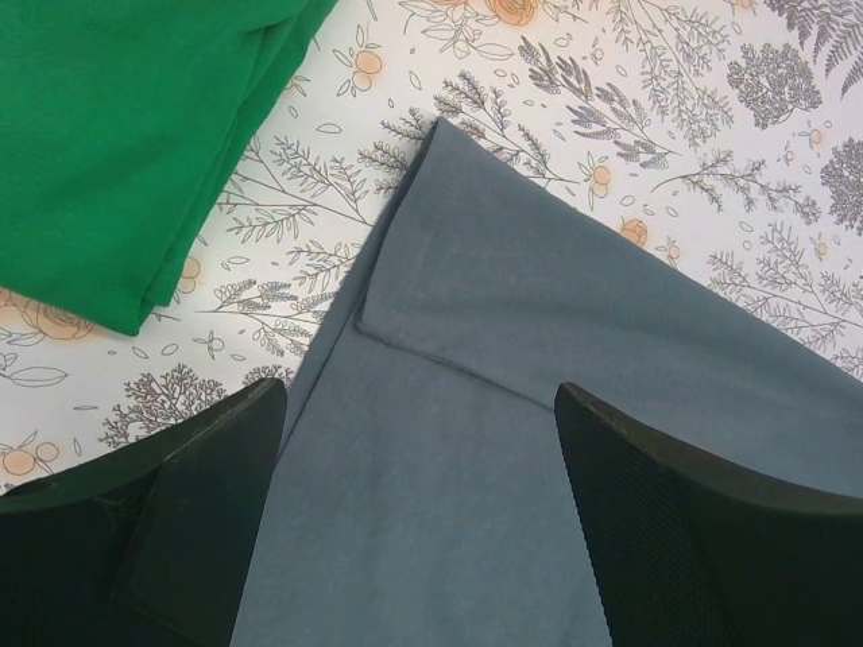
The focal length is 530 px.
- the floral-patterned table cloth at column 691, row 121 lateral side relative to the gripper: right
- the floral-patterned table cloth z distance from camera (millimeters): 309
